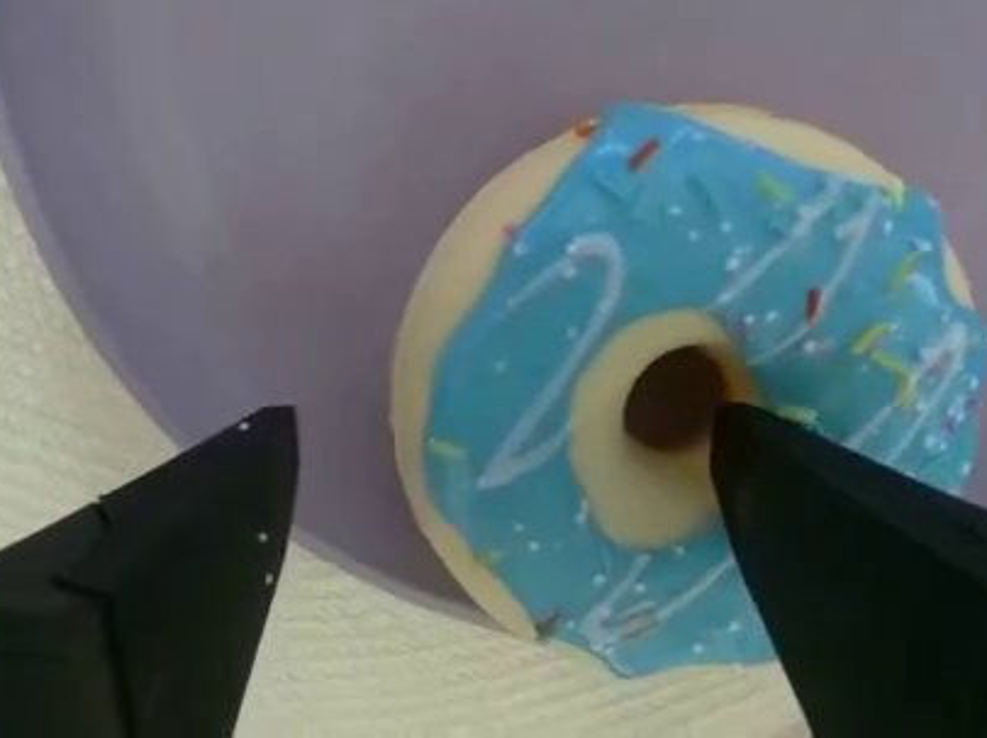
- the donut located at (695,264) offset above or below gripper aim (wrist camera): Up 28 millimetres
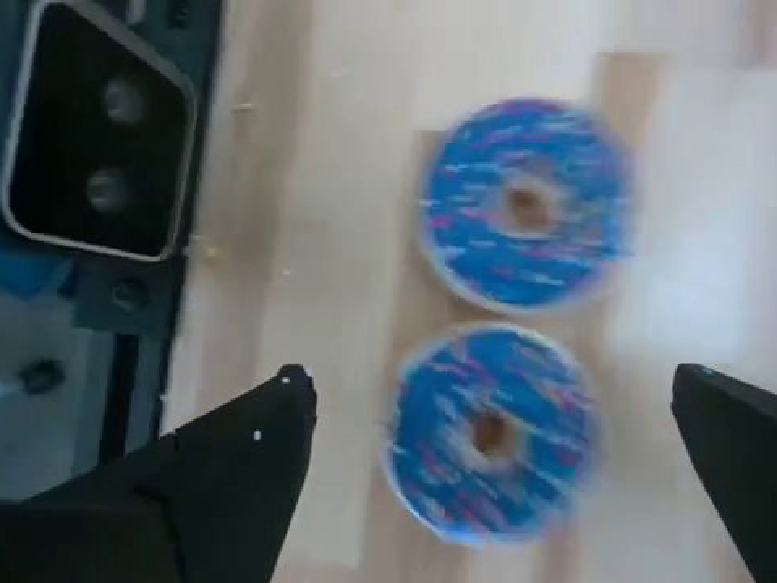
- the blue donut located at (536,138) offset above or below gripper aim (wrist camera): Up 48 millimetres
